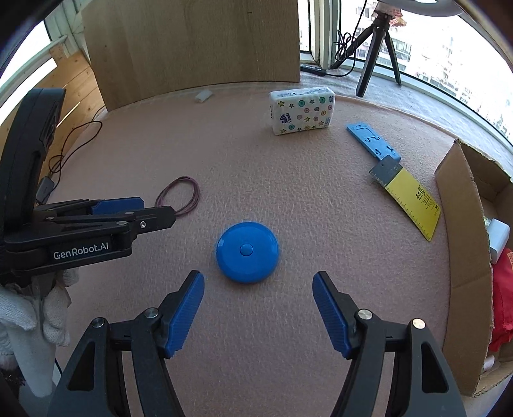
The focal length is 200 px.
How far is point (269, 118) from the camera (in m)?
0.243
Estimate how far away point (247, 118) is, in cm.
24.8
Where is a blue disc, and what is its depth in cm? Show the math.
Location: (246, 249)
Edge pixels: (216, 252), (278, 252)
Span in the image = 278 - 216 = 62 px
True span ≈ 4.9 cm
Depth = focal length * true span / span in the image = 200 * 4.9 / 62 = 15.8 cm
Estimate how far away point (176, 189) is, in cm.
20.6
